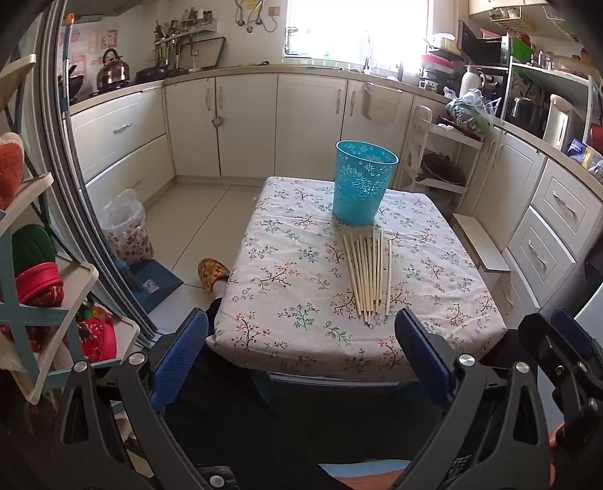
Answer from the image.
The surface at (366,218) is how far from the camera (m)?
0.488
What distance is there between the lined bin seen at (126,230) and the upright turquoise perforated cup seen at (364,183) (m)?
0.881
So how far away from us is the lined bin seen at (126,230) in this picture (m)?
0.742
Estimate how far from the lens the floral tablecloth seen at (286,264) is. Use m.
0.392
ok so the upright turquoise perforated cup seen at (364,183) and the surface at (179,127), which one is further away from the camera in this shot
surface at (179,127)
